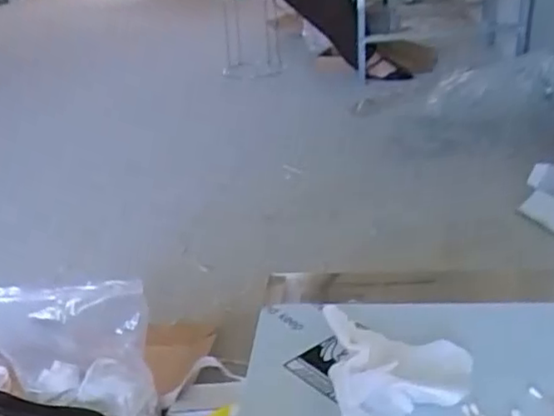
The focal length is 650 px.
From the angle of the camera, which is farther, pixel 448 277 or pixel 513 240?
pixel 513 240

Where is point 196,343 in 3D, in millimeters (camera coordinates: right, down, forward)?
(-167, 281, 1322)

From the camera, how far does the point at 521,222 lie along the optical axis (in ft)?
5.625

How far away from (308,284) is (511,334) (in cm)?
20.5

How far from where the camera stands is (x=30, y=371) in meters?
1.023

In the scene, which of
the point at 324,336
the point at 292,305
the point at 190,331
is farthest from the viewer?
the point at 190,331

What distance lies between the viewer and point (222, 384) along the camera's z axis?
112.0 cm

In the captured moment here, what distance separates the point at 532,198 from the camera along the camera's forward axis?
172.4 cm

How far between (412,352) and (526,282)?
172 millimetres

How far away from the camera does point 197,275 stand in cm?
172.2

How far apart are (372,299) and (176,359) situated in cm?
77.8

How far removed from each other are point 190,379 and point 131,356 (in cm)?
18.3

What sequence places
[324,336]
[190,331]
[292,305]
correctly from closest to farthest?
[324,336] < [292,305] < [190,331]

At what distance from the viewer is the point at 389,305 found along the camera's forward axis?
62.6cm

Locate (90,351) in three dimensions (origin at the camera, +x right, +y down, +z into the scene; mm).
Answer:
(-296, 227, 1000)

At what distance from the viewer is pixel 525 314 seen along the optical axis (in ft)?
1.945

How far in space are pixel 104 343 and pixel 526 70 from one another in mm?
1993

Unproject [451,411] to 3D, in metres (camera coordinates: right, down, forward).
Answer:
(0.131, 0.153, 0.479)

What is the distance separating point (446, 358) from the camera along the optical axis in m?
0.531

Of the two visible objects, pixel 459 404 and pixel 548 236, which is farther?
pixel 548 236

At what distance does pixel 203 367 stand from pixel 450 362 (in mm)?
677

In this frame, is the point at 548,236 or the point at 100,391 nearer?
the point at 100,391

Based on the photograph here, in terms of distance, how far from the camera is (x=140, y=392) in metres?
0.993
